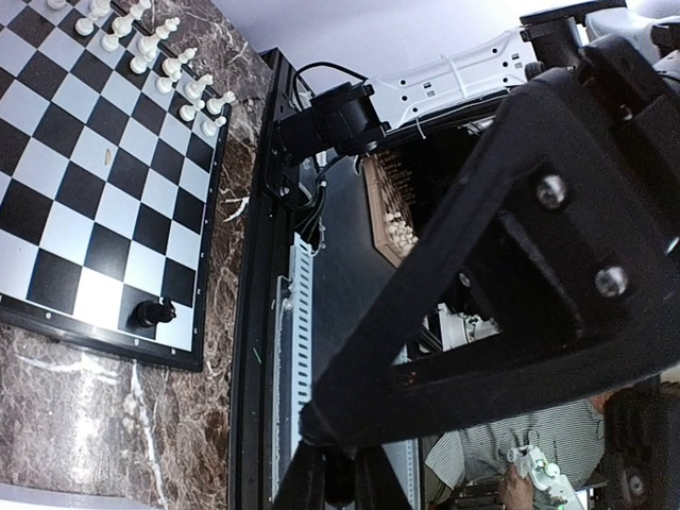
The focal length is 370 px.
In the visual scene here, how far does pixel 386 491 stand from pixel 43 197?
8.88 inches

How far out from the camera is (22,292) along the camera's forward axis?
0.480 feet

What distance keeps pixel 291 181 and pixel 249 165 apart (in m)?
0.074

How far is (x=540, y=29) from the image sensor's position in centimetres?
28.6

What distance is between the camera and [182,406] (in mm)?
243

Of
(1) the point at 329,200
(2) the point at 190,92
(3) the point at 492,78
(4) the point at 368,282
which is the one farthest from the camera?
(4) the point at 368,282

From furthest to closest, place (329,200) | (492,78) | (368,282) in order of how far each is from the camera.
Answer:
(368,282)
(329,200)
(492,78)

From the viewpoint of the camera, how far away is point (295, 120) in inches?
17.36

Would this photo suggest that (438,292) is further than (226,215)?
No

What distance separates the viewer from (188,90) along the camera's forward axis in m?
0.304

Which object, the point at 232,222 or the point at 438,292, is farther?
the point at 232,222

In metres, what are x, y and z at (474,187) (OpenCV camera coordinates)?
(0.028, -0.013, 0.066)

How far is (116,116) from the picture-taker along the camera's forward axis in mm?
228

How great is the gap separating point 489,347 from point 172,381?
8.93 inches

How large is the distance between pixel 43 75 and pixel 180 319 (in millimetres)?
202

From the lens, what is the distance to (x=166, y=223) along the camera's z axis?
0.257 meters

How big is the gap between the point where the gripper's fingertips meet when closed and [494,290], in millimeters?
71

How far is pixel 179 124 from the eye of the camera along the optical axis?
0.290m

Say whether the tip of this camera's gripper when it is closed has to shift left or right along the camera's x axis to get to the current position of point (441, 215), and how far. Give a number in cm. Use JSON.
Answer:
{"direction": "right", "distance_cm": 1.9}

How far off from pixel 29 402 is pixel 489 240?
0.791 feet

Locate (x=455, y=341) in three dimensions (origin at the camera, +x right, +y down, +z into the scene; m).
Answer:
(0.339, 0.233, 0.942)

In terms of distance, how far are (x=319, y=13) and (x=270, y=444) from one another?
605 millimetres

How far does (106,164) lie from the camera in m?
0.215

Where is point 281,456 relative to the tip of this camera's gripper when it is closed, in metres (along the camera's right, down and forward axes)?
(-0.051, 0.140, 0.224)

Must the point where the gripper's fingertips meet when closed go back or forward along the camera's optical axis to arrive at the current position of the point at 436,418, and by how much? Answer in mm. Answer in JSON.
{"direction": "back", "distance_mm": 30}

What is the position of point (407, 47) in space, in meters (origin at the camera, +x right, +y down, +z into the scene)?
(0.136, -0.371, 0.567)
